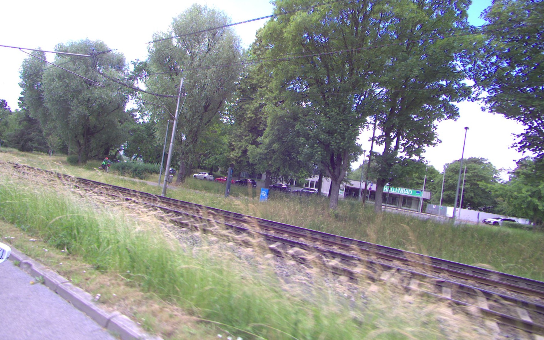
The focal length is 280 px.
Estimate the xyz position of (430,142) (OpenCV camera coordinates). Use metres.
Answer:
(9.38, -1.98, 16.64)

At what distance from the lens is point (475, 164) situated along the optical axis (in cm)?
6088

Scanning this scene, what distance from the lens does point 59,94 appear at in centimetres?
3456

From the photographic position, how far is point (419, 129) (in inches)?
608

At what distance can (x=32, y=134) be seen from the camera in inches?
2150

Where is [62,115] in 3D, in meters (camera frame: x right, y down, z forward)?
(-27.59, -7.78, 36.59)

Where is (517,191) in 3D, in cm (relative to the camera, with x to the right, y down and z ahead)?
(2188, 117, 2509)

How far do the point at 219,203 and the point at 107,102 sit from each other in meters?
26.2

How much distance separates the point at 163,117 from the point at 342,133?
19156 mm

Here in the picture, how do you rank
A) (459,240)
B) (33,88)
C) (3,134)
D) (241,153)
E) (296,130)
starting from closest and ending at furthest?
(459,240) → (296,130) → (241,153) → (33,88) → (3,134)

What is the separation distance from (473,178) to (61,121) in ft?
238

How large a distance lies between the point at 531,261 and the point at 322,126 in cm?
1153

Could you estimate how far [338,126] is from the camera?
1668cm

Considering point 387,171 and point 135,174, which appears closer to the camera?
point 387,171

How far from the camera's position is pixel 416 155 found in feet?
54.2

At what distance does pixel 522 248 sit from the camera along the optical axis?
12239mm

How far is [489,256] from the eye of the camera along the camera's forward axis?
41.1 ft

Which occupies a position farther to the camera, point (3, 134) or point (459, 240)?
point (3, 134)

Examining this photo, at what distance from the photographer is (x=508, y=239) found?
13274 millimetres

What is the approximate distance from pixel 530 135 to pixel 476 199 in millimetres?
53953

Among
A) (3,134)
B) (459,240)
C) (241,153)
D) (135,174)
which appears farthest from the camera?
(3,134)

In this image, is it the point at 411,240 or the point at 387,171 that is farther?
the point at 387,171

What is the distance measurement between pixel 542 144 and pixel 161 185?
25957 millimetres
